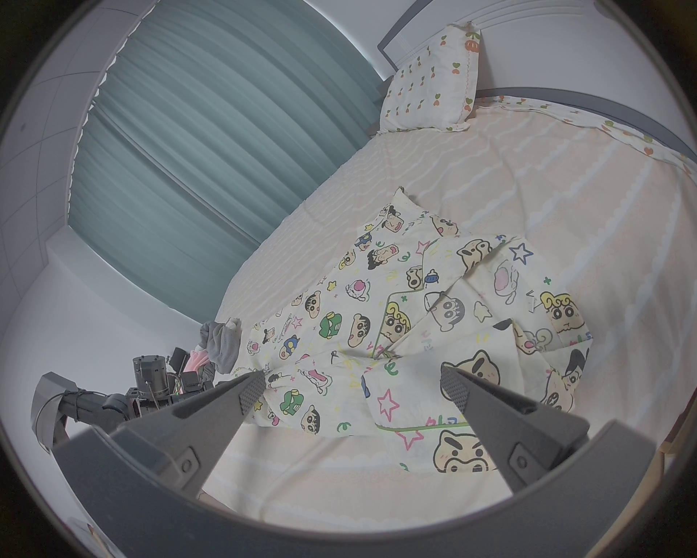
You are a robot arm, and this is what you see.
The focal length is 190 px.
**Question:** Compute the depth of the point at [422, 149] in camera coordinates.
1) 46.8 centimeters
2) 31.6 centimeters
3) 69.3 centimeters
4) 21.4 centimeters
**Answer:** 1)

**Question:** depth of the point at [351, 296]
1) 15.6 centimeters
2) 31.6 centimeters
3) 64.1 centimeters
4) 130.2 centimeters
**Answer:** 2)

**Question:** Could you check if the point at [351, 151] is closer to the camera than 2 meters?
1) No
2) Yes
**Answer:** 2)

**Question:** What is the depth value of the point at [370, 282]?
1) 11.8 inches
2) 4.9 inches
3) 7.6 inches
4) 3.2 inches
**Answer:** 1)

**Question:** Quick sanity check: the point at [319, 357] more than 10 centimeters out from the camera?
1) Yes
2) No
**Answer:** 1)

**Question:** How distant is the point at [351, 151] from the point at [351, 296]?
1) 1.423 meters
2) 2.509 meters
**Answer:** 1)

